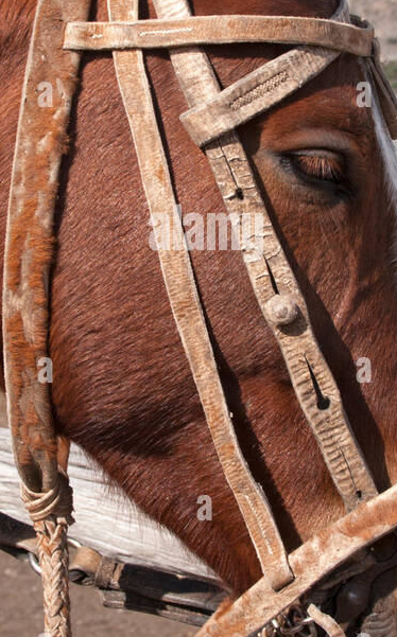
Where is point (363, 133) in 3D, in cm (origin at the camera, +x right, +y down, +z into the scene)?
(27, -30, 173)

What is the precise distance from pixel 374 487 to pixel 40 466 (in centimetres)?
55

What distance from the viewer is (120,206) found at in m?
1.69

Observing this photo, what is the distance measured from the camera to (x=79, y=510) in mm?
3165

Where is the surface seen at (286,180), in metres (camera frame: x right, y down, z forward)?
(0.14, -0.22, 1.69)

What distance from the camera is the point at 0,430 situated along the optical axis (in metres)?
3.56

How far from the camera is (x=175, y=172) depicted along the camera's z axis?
1666 mm

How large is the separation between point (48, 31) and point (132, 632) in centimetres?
562

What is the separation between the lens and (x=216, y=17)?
1653 mm

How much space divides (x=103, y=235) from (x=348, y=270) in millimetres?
396

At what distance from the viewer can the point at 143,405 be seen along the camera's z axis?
1751 mm

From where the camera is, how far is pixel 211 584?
2559 mm

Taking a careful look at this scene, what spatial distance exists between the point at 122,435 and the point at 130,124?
1.67ft

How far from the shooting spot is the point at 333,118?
5.60 ft

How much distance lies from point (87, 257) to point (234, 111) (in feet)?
1.06

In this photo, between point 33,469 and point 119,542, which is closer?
point 33,469

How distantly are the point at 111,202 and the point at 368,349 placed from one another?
476 mm

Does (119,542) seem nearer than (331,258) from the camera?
No

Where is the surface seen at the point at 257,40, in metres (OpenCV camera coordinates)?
(0.09, -0.43, 1.66)

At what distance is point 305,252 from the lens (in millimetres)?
1706

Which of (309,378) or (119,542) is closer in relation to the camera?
(309,378)
